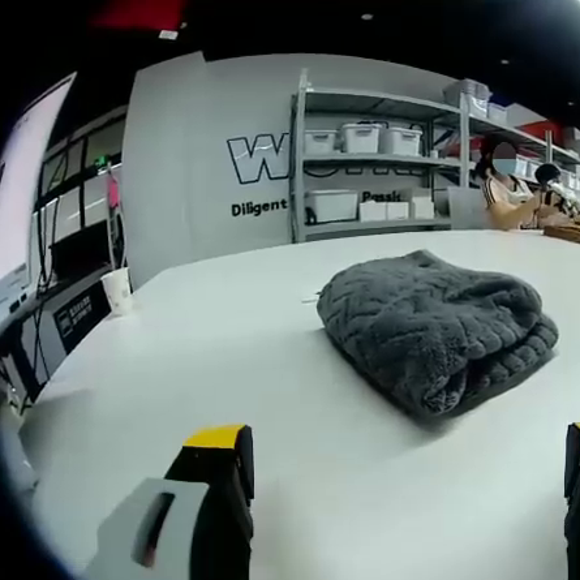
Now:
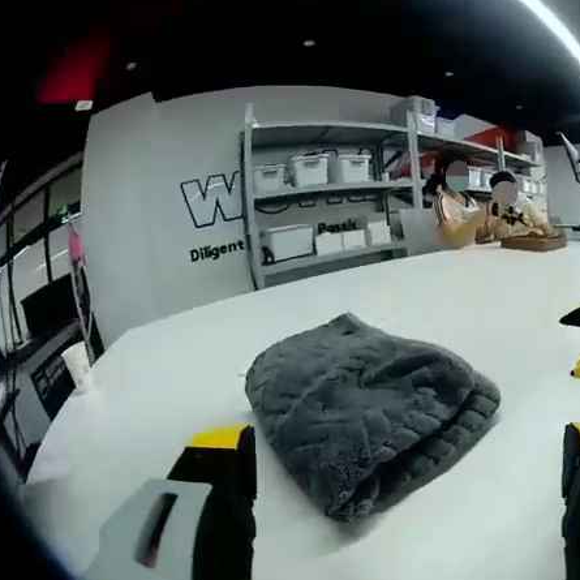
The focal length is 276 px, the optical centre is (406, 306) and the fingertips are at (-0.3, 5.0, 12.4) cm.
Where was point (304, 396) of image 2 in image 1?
[393, 302]
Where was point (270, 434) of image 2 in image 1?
[353, 336]
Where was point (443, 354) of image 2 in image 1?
[519, 283]
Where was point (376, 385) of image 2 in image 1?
[459, 301]
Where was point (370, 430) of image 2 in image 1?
[466, 327]
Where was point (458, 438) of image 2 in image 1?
[527, 357]
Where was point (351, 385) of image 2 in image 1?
[436, 299]
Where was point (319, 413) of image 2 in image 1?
[412, 314]
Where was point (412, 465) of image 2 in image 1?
[491, 372]
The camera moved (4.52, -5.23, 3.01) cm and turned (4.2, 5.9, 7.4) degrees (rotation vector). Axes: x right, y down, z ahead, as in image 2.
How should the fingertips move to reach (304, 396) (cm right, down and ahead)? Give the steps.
Match in image 1: (393, 302)
Lens distortion: too large to triangulate
Depth: about 18.8 cm
Right of the camera: about -7.7 cm
Down from the camera: about 6.7 cm
Offset = (right, down, depth) - fingertips = (-7.7, 6.7, 18.8) - (-0.3, 5.0, 12.4) = (-7.4, 1.7, 6.4) cm
Would closing now pinch that exact spot? no
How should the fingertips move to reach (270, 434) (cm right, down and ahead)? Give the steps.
Match in image 1: (353, 336)
Lens distortion: too large to triangulate
Depth: about 17.4 cm
Right of the camera: about -10.3 cm
Down from the camera: about 9.7 cm
Offset = (right, down, depth) - fingertips = (-10.3, 9.7, 17.4) - (-0.3, 5.0, 12.4) = (-10.0, 4.7, 5.0) cm
Would closing now pinch that exact spot? no
